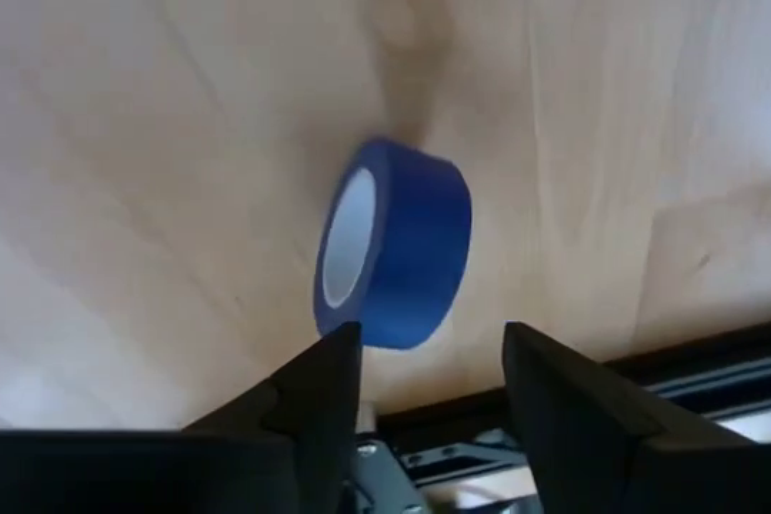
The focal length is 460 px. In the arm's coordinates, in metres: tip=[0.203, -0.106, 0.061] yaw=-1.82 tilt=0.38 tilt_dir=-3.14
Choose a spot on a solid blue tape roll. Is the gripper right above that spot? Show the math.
Solid blue tape roll: pixel (394, 243)
Where the gripper would land: (423, 305)
Error right in the picture ≈ -0.006 m
Error up in the picture ≈ 0.017 m
Picture right, in the arm's axes = (cos(yaw), sin(yaw)) = (cos(-1.82), sin(-1.82)) = (-0.247, -0.969)
Picture up, in the arm's axes = (-sin(yaw), cos(yaw)) = (0.969, -0.247)
Move = error right · picture right + error up · picture up = -0.006 · (-0.247, -0.969) + 0.017 · (0.969, -0.247) = (0.018, 0.002) m
New position = tip + move = (0.203, -0.106) + (0.018, 0.002) = (0.221, -0.104) m
Length of the move = √(0.018² + 0.002²) = 0.018 m
Lined up (within 0.02 m)? 0.018 < 0.02, so yes
